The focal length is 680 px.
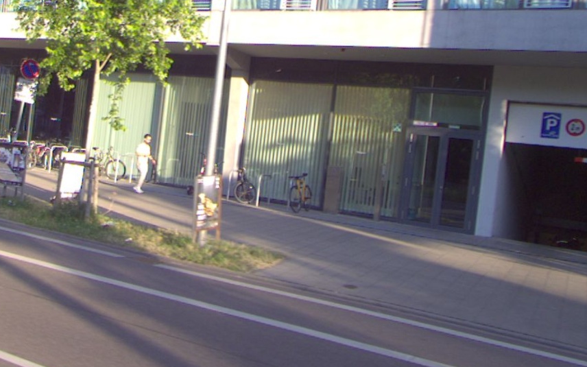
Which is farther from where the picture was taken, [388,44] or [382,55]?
[382,55]

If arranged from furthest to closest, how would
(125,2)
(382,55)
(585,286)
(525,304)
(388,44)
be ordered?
1. (382,55)
2. (388,44)
3. (585,286)
4. (125,2)
5. (525,304)

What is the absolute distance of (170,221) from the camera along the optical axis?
1401 cm

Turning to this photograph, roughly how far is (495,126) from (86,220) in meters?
10.9

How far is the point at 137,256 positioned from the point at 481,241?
9.59 m

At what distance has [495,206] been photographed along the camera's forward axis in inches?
721

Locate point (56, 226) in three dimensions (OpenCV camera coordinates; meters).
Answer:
(-4.28, 0.76, 11.77)

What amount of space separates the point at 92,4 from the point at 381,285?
259 inches

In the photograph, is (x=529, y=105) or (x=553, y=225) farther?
(x=553, y=225)

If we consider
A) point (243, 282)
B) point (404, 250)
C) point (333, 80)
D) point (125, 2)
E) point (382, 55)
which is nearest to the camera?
point (243, 282)

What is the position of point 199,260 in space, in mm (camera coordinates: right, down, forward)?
(-1492, 1166, 10648)

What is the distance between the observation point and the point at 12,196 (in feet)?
47.5

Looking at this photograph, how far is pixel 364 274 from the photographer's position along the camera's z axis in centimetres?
1122

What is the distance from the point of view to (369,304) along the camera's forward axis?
9349 millimetres

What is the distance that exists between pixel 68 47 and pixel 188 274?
5.08 metres

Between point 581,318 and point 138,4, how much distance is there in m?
8.31

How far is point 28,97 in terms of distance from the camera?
44.8 ft

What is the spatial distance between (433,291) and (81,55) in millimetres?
7664

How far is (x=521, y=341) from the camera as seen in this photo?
8704 millimetres

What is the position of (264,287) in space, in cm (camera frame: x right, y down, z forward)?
(-42, 137, 939)

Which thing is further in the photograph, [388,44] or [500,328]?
[388,44]

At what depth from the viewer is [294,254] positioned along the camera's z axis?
12211mm

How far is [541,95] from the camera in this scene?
1796cm
